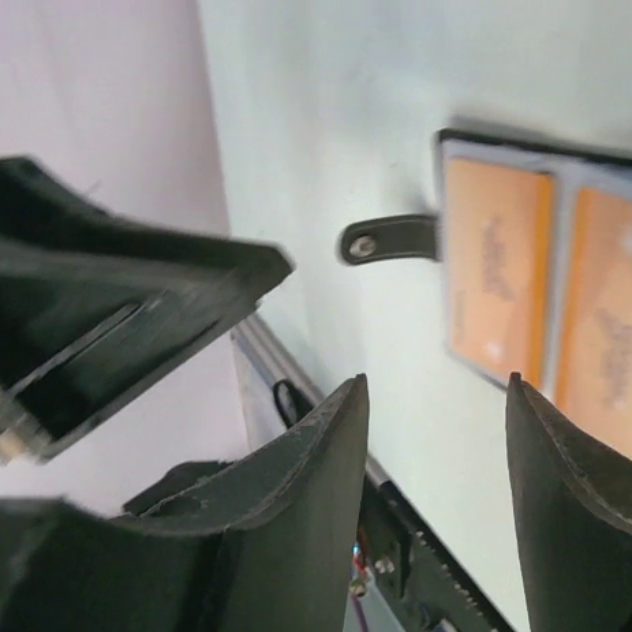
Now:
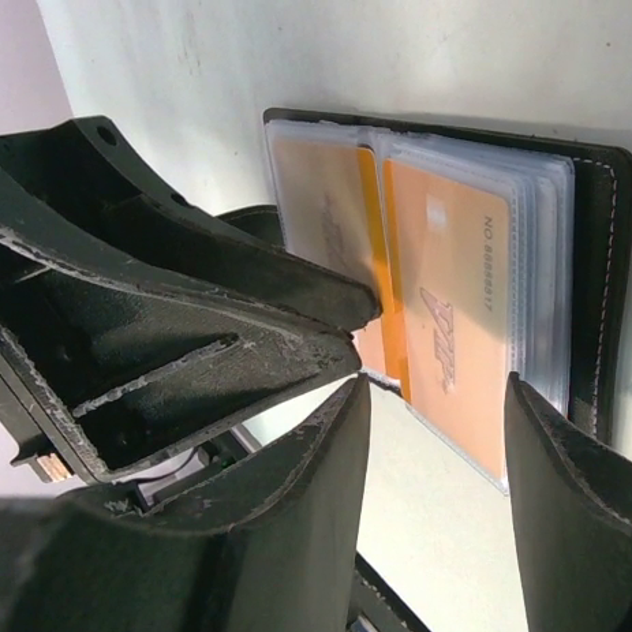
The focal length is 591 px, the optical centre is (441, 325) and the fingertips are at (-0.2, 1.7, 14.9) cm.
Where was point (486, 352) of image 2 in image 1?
out of view
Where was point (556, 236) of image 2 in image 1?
out of view
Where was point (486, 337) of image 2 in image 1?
out of view
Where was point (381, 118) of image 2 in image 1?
[569, 148]
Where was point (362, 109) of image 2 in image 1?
[549, 138]
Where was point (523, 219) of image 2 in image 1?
out of view
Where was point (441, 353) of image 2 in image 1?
[611, 372]
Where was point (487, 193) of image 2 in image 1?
out of view
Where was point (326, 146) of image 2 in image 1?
[503, 169]
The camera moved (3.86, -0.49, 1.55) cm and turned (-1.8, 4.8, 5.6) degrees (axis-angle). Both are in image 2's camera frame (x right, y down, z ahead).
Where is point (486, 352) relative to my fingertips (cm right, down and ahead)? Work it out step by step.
In image 1: out of view, so can't triangulate
Depth by eye ~ 15.9 cm
Right of the camera = (x - centre x) * depth / focal length = (486 - 441) * 15.9 / 591 = 1.2 cm
Down from the camera = (y - centre y) * depth / focal length = (352 - 325) * 15.9 / 591 = 0.7 cm
From the fingertips = (right, down, depth) - fingertips = (1.2, 0.7, 15.9) - (-0.2, 1.7, 14.9) = (1.4, -1.0, 1.0) cm
Between the fingers? maybe
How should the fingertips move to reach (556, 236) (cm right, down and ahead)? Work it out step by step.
In image 1: out of view, so can't triangulate
Depth by eye ~ 13.3 cm
Right of the camera = (x - centre x) * depth / focal length = (556 - 441) * 13.3 / 591 = 2.6 cm
Down from the camera = (y - centre y) * depth / focal length = (236 - 325) * 13.3 / 591 = -2.0 cm
From the fingertips = (right, down, depth) - fingertips = (2.6, -2.0, 13.3) - (-0.2, 1.7, 14.9) = (2.8, -3.7, -1.6) cm
Between the fingers? no
